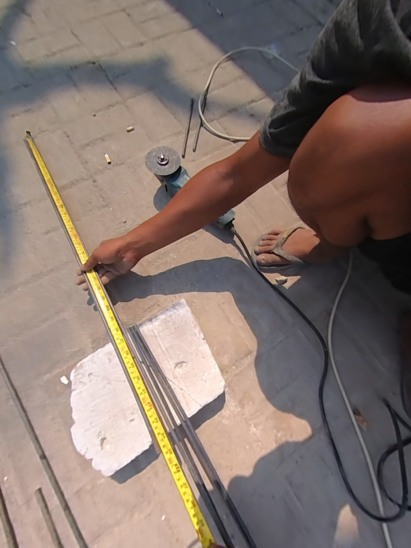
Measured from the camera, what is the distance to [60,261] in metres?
0.551

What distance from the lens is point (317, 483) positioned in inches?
16.94

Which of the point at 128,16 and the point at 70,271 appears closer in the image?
the point at 70,271

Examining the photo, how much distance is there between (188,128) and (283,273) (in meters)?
0.536

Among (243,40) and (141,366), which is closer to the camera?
(141,366)

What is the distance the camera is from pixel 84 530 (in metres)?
0.397

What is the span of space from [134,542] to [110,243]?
1.842 ft

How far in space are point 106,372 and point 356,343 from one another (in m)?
0.562

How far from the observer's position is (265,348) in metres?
0.508

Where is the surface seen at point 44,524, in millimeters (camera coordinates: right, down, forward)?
(-298, 463, 399)

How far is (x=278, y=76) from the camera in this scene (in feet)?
2.664

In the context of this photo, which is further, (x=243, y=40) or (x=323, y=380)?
(x=243, y=40)

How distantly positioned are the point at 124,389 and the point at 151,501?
8.91 inches

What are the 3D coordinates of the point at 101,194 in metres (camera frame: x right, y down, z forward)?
(-0.293, -0.223, 0.609)

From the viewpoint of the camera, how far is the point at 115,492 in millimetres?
416

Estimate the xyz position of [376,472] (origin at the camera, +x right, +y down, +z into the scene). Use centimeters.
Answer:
(33.9, 39.4, 43.0)

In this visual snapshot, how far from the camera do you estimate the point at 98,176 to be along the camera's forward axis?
630 millimetres

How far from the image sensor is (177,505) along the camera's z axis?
42.2cm

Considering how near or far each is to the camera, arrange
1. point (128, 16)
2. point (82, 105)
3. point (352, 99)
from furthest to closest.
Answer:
1. point (128, 16)
2. point (82, 105)
3. point (352, 99)

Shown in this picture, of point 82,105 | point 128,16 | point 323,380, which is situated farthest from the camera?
point 128,16

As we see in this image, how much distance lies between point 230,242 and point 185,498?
1.657ft

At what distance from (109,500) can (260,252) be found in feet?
1.967

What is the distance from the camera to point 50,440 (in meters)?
0.436
